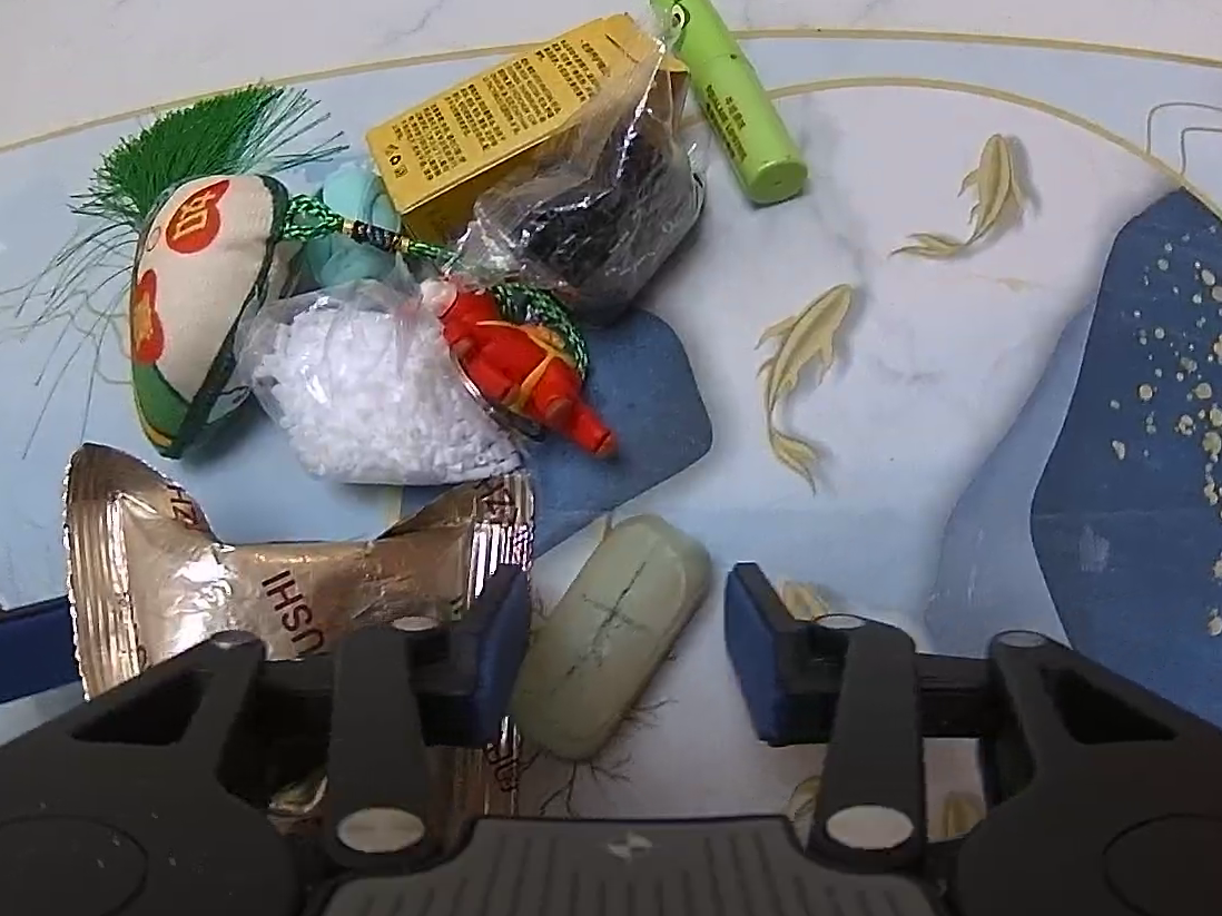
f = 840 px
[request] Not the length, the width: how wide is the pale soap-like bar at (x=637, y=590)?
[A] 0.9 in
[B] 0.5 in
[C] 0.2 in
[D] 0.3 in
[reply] [A]
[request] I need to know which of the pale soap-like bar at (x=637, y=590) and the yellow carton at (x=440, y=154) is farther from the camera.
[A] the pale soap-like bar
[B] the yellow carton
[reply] [B]
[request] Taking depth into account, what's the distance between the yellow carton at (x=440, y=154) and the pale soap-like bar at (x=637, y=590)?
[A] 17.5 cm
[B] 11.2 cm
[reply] [B]
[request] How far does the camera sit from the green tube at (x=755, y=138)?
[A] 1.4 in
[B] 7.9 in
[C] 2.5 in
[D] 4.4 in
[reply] [B]
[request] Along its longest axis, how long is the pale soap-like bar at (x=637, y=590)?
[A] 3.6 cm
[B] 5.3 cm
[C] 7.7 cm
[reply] [B]
